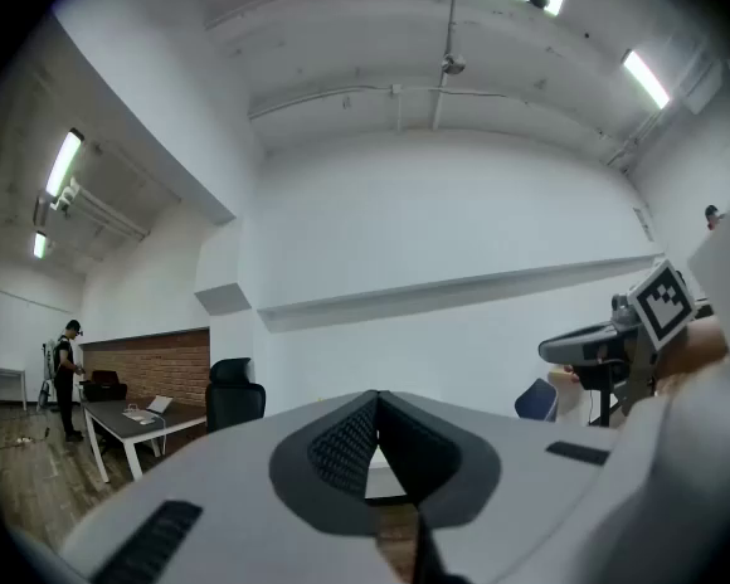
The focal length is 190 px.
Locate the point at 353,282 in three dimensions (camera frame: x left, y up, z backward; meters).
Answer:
(0.072, 0.057, -1.135)

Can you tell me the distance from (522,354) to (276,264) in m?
1.840

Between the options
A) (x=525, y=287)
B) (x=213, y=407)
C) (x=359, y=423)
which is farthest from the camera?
(x=525, y=287)

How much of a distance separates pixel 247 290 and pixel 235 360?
434 mm

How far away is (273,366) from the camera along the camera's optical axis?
1.187 m

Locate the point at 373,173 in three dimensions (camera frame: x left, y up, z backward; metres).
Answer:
(-0.060, 0.941, -1.366)

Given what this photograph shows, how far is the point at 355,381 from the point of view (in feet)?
3.706

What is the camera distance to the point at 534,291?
1.186 meters

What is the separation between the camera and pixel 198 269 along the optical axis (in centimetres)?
107.3

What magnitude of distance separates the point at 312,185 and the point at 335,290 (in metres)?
0.903

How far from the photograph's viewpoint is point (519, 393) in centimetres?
100.5

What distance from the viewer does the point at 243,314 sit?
111.4 centimetres

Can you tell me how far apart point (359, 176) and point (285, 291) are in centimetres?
102.9

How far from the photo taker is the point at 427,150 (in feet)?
4.634

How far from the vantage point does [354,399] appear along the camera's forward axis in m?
0.094

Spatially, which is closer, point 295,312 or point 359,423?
point 359,423

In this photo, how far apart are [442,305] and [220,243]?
157.0cm

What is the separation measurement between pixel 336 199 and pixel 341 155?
530mm

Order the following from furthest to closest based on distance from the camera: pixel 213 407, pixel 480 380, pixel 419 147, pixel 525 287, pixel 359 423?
pixel 419 147 > pixel 525 287 > pixel 480 380 > pixel 213 407 > pixel 359 423

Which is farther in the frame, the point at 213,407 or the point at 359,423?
the point at 213,407

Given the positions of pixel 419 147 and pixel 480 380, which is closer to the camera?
pixel 480 380

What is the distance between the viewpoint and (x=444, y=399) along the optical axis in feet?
3.462

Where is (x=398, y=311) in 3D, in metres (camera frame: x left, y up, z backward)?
(-0.220, -0.129, -1.232)
